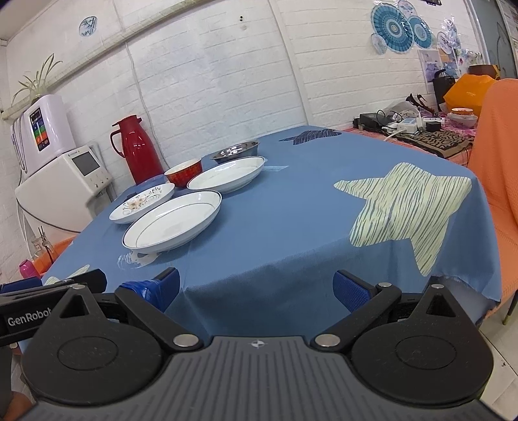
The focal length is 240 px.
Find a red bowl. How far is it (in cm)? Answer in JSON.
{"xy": [184, 172], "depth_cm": 58.5}
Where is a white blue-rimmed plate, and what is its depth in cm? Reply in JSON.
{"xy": [173, 222], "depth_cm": 40.1}
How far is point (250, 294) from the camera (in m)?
0.242
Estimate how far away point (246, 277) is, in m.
0.240
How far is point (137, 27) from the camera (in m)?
0.745
